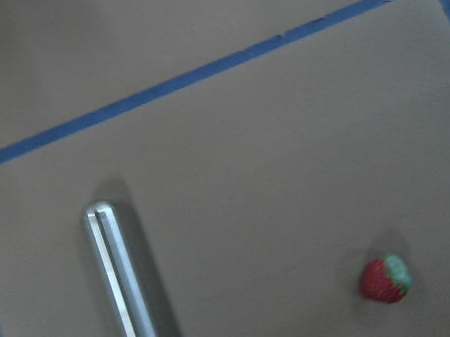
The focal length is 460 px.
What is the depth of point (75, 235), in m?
0.324
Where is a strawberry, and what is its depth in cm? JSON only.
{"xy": [385, 282], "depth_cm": 33.2}
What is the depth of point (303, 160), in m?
0.343
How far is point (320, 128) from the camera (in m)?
0.346
